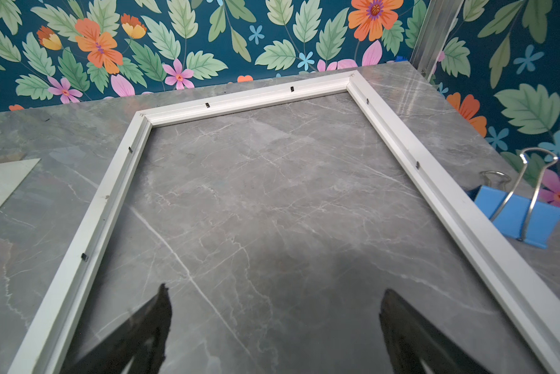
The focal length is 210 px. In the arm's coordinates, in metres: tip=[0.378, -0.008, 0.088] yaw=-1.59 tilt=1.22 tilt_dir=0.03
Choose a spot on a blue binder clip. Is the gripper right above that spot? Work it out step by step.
Blue binder clip: pixel (521, 227)
Where the gripper would land: (284, 333)
Gap right in the image: about 0.193 m
Gap up in the image: about 0.060 m
Image right, in the arm's axes = (cos(yaw), sin(yaw)) = (cos(-1.59), sin(-1.59)) = (-0.019, -1.000)
Image up, in the arm's axes = (-sin(yaw), cos(yaw)) = (1.000, -0.019)
Move = gap right * image right + gap up * image up = 0.193 * (-0.019, -1.000) + 0.060 * (1.000, -0.019) = (0.056, -0.194) m
New position = tip + move = (0.378, -0.008) + (0.056, -0.194) = (0.434, -0.202) m
Distance to move = sqrt(0.056^2 + (-0.194)^2) = 0.202 m
Lined up (within 0.02 m)? 0.202 >= 0.02, so no
